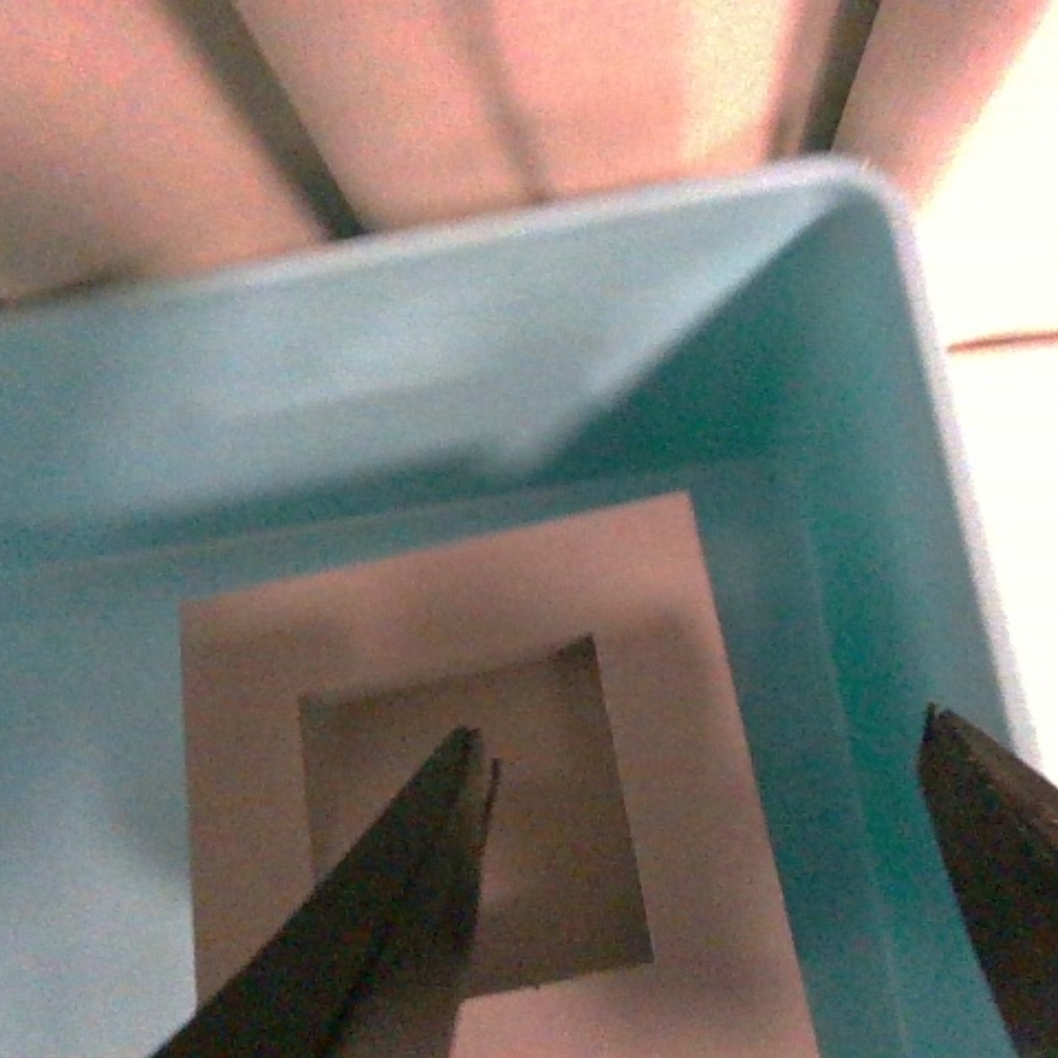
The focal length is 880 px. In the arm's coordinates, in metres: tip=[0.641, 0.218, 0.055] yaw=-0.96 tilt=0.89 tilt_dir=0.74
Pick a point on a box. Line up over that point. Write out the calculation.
Box: at (117, 457)
Spot straight below the gripper: (678, 768)
Offset right in the image ≈ -0.124 m
Offset up in the image ≈ 0.069 m
Image right, in the arm's axes = (cos(yaw), sin(yaw)) = (cos(-0.96), sin(-0.96)) = (0.574, -0.819)
Image up, in the arm's axes = (-sin(yaw), cos(yaw)) = (0.819, 0.574)
Move = offset right × image right + offset up × image up = -0.124 × (0.574, -0.819) + 0.069 × (0.819, 0.574) = (-0.015, 0.141) m
New position = tip + move = (0.641, 0.218) + (-0.015, 0.141) = (0.626, 0.359) m
Distance to move = √((-0.015)² + 0.141²) = 0.142 m
Lined up before moving (within 0.02 m)? 0.142 ≥ 0.02, so no
